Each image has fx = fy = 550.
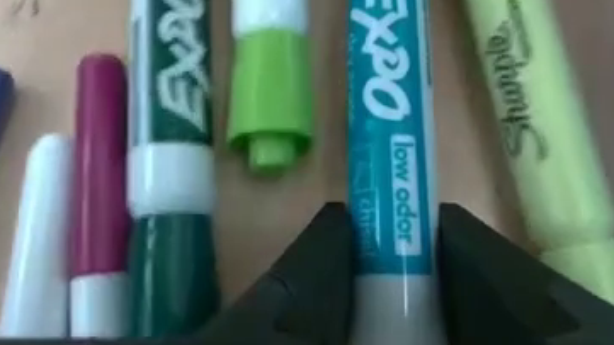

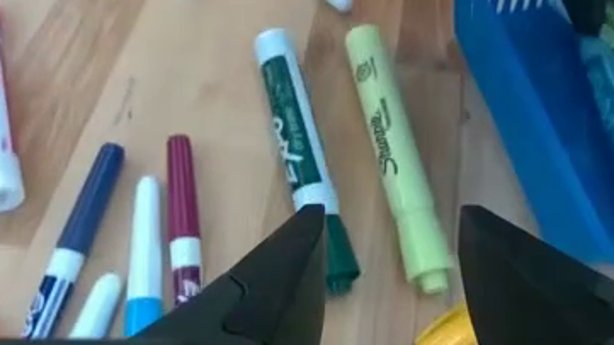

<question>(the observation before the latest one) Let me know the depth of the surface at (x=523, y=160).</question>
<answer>4.3 in</answer>
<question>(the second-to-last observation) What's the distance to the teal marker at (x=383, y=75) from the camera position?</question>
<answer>4.1 in</answer>
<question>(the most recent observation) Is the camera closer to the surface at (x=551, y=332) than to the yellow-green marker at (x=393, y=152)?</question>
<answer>Yes</answer>
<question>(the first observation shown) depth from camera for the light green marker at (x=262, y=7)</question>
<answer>4.4 in</answer>
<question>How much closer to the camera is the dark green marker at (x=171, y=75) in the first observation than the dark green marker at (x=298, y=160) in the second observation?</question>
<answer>4.3 in</answer>
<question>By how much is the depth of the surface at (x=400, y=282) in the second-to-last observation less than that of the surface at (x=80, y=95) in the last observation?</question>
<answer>6.4 in</answer>
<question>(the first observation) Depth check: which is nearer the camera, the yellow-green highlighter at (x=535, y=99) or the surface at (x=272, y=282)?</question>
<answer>The surface at (x=272, y=282)</answer>
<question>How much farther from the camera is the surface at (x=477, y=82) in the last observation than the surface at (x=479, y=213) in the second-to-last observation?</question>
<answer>5.1 in</answer>
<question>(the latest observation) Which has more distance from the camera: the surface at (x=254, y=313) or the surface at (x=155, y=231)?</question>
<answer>The surface at (x=155, y=231)</answer>
